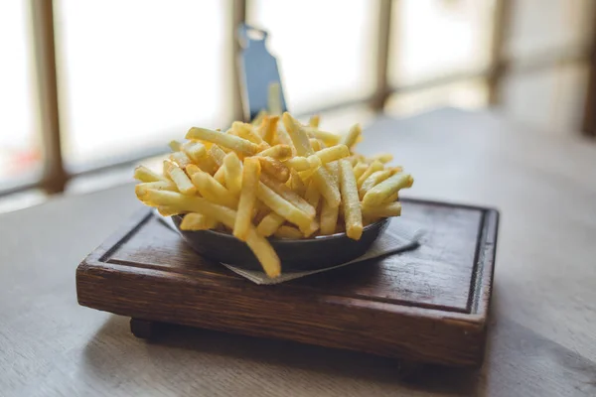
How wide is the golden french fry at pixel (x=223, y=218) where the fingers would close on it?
0.9 cm
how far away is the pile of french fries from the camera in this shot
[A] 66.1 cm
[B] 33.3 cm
[A] 66.1 cm
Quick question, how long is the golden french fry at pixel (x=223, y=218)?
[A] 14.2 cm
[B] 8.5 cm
[B] 8.5 cm
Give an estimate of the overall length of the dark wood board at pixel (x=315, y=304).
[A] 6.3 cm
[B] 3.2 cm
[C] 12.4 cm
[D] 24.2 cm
[D] 24.2 cm
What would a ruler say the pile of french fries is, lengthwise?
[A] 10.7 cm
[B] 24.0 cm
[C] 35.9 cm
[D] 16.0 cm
[D] 16.0 cm
